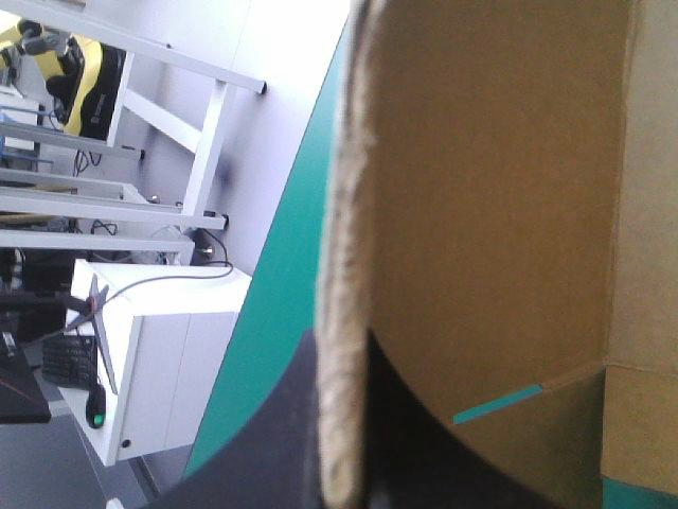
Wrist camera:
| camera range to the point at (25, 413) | 1.250 m. |
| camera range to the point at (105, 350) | 1.518 m. |
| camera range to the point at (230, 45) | 2.358 m. |
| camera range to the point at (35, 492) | 2.619 m. |
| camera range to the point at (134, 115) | 3.341 m. |
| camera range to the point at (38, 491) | 2.630 m. |
